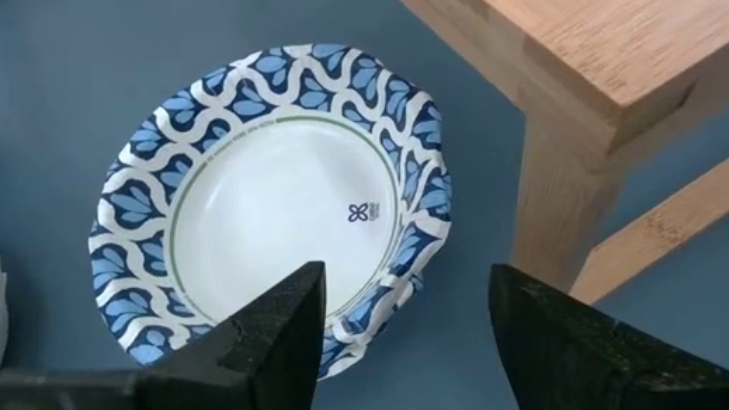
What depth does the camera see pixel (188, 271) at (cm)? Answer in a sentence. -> Pixel (188, 271) is at a depth of 25 centimeters.
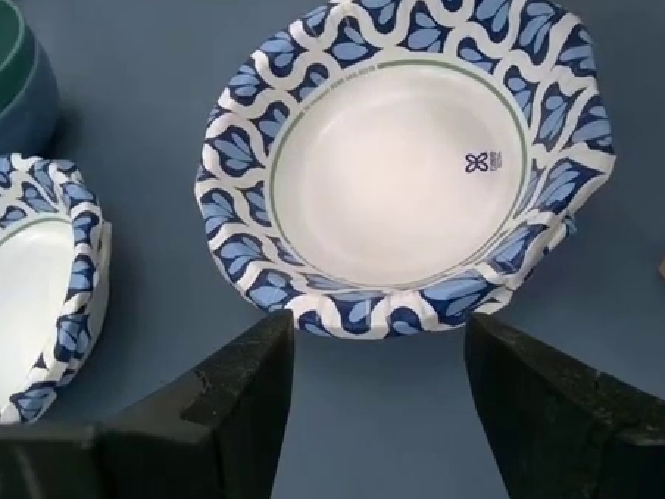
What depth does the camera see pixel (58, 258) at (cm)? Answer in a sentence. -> Pixel (58, 258) is at a depth of 31 centimeters.
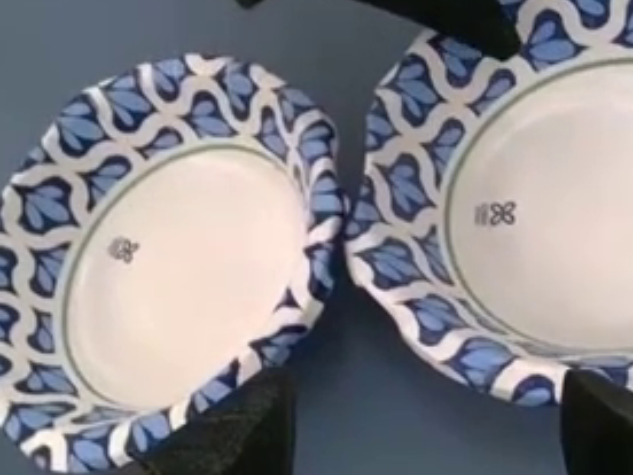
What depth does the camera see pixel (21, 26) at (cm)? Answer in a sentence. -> Pixel (21, 26) is at a depth of 53 centimeters.
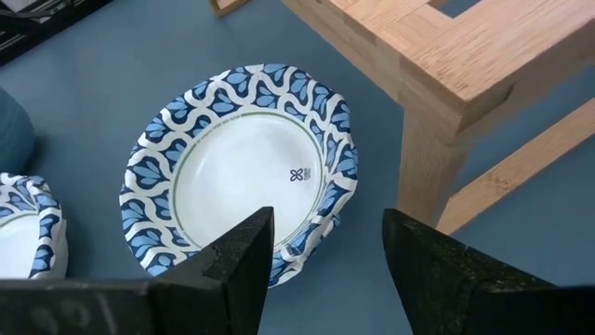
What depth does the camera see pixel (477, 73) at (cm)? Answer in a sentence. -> Pixel (477, 73) is at a depth of 6 centimeters.
